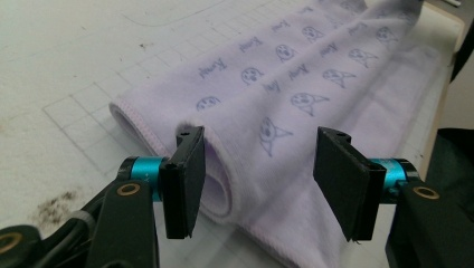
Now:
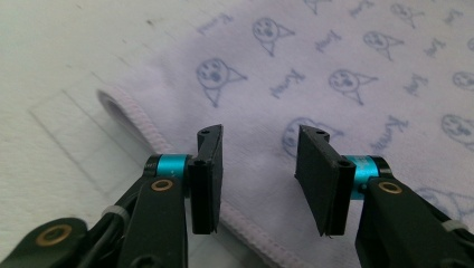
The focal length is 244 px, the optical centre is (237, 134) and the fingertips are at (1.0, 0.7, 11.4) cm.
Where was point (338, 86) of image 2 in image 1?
[296, 103]
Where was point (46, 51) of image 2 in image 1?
[56, 63]
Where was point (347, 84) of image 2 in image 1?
[304, 102]
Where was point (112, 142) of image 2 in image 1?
[109, 136]
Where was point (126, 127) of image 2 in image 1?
[124, 127]
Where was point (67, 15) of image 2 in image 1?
[73, 33]
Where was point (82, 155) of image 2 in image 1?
[86, 145]
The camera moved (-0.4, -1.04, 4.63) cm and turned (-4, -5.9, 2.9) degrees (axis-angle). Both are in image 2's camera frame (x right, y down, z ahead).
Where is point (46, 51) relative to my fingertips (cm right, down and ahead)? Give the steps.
Match in image 1: (56, 63)
Lens distortion: small
With the camera's turn undone = (56, 63) rotated by (4, 5.9, -2.9) degrees = (86, 58)
Shift in x = 86 - 46 = 40 px
Pixels from centre = 86 - 237 = -151 px
Depth = (focal length * move right - pixels from centre * move ahead) / shift = (244 * (-0.4) - (-151) * 4.63) / 40 = (-97.6 - (-699.13)) / 40 = 601.53 / 40 = 15.0 cm
Right of the camera: about -11.9 cm
Down from the camera: about -5.1 cm
Offset = (right, down, depth) - fingertips = (-11.9, -5.1, 15.0) - (1.0, 0.7, 11.4) = (-12.9, -5.8, 3.6) cm
Is that point where the fingertips would close? no
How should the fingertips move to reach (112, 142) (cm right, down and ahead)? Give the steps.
Match in image 1: (109, 136)
Lens distortion: small
With the camera's turn undone = (109, 136) rotated by (4, 5.9, -2.9) degrees = (139, 125)
Shift in x = 139 - 112 = 27 px
Pixels from centre = 139 - 237 = -98 px
Depth = (focal length * move right - pixels from centre * move ahead) / shift = (244 * (-0.4) - (-98) * 4.63) / 27 = (-97.6 - (-453.74)) / 27 = 356.14 / 27 = 13.2 cm
Right of the camera = (x - centre x) * depth / focal length = (112 - 237) * 13.2 / 244 = -6.8 cm
Down from the camera = (y - centre y) * depth / focal length = (142 - 134) * 13.2 / 244 = 0.4 cm
Offset = (right, down, depth) - fingertips = (-6.8, 0.4, 13.2) - (1.0, 0.7, 11.4) = (-7.8, -0.3, 1.8) cm
Is that point where the fingertips would close? no
